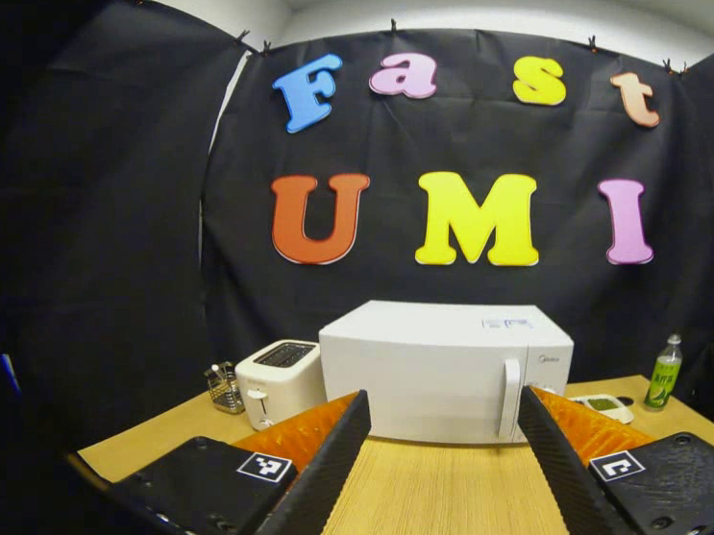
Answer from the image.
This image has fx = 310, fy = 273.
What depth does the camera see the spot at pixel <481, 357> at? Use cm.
around 39.4 centimetres
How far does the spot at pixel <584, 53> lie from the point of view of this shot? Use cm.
around 61.9 centimetres
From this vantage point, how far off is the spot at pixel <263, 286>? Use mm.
around 928 millimetres
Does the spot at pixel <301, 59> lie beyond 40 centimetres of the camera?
yes
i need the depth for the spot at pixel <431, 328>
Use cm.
around 50.3 centimetres
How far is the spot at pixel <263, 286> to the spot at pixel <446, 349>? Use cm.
around 66.6 centimetres
